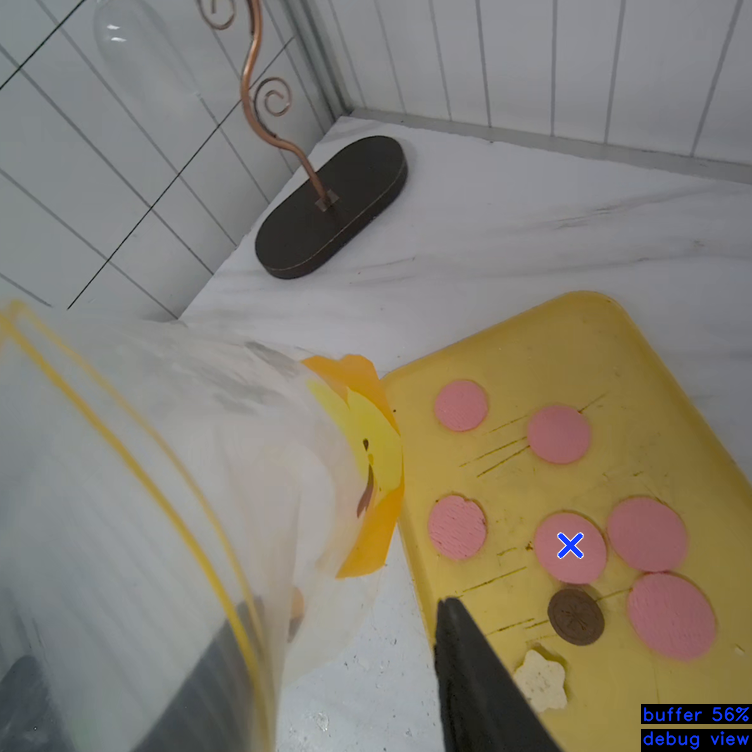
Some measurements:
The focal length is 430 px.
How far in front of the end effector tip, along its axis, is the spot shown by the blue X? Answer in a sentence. Only counting the approach direction, the spot shown by the blue X is forward of the fingertip plane by 151 millimetres.
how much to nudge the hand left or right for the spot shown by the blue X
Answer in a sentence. The lateral move that lines the hand up with the spot shown by the blue X is 150 millimetres to the right.
